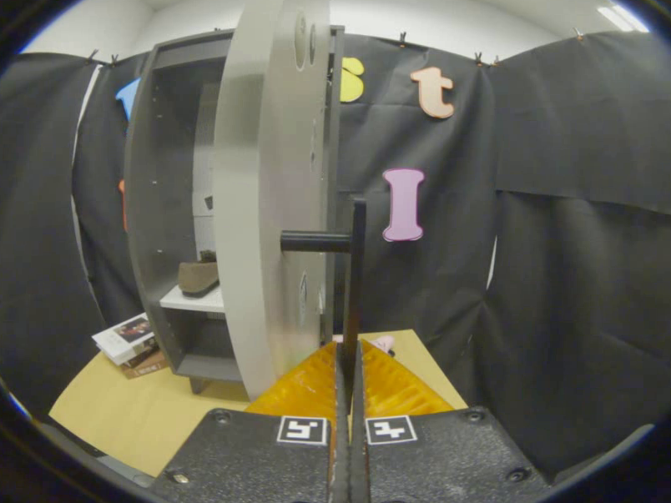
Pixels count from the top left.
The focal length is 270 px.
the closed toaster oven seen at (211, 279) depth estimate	Closed toaster oven not found
distance camera to the surface at (117, 284)	0.839 metres
pixel of the grey shoe cabinet	(169, 184)
